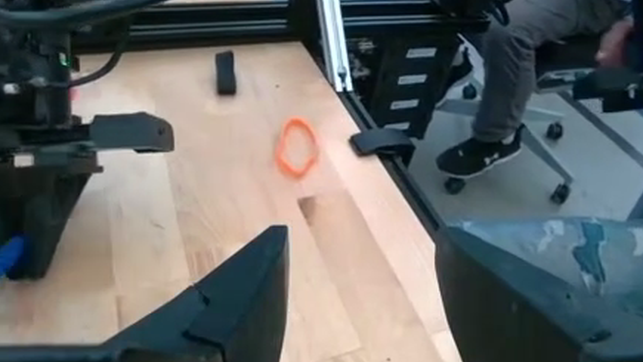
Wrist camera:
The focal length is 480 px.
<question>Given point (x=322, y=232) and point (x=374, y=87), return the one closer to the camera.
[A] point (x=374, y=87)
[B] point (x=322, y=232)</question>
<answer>[B] point (x=322, y=232)</answer>
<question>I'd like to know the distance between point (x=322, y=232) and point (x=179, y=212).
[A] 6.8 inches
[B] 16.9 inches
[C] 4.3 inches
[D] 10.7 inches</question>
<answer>[C] 4.3 inches</answer>
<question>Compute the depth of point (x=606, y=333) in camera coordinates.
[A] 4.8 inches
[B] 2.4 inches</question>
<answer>[B] 2.4 inches</answer>
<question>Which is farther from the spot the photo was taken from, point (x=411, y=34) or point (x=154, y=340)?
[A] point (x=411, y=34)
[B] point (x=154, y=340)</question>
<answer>[A] point (x=411, y=34)</answer>
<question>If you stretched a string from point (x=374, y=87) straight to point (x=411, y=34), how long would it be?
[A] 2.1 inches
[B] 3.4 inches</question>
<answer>[B] 3.4 inches</answer>
